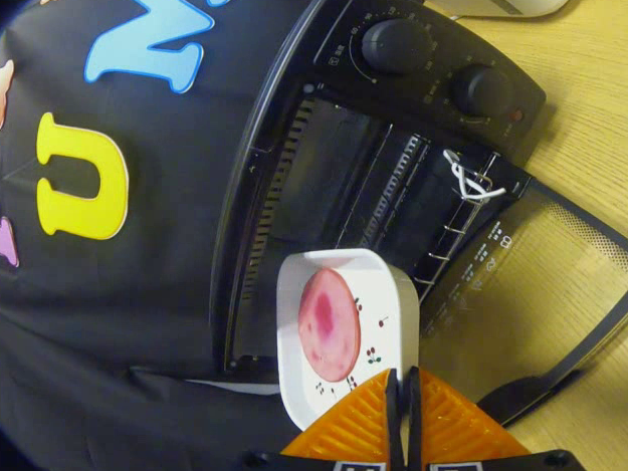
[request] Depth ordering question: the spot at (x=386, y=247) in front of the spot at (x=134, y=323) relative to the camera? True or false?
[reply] true
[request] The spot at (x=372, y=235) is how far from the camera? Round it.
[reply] 0.35 m
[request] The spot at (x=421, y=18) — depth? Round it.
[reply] 0.14 m
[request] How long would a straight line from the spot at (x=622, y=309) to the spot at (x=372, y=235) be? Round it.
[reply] 0.27 m
